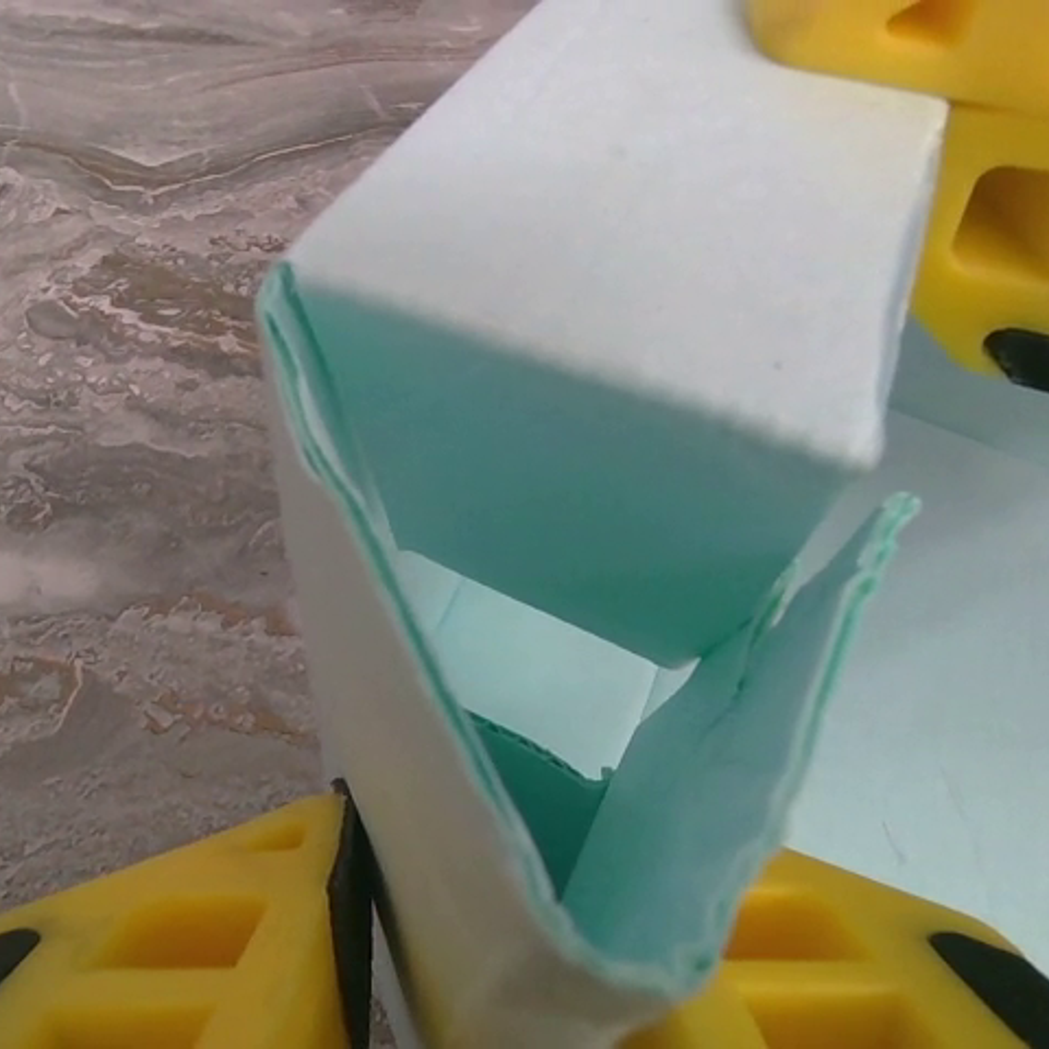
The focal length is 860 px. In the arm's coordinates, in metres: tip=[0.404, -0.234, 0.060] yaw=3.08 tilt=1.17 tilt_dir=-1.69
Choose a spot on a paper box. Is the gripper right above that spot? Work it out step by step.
Paper box: at (632, 263)
Spot straight below the gripper: (439, 953)
Offset right in the image ≈ 0.002 m
Offset up in the image ≈ 0.016 m
Image right, in the arm's axes = (cos(yaw), sin(yaw)) = (cos(3.08), sin(3.08)) = (-0.998, 0.062)
Image up, in the arm's axes = (-sin(yaw), cos(yaw)) = (-0.062, -0.998)
Move = offset right × image right + offset up × image up = 0.002 × (-0.998, 0.062) + 0.016 × (-0.062, -0.998) = (-0.003, -0.016) m
Goal = tip + move = (0.404, -0.234) + (-0.003, -0.016) = (0.401, -0.250) m
Distance to move = √((-0.003)² + (-0.016)²) = 0.016 m
Lined up (within 0.02 m)? 0.016 < 0.02, so yes
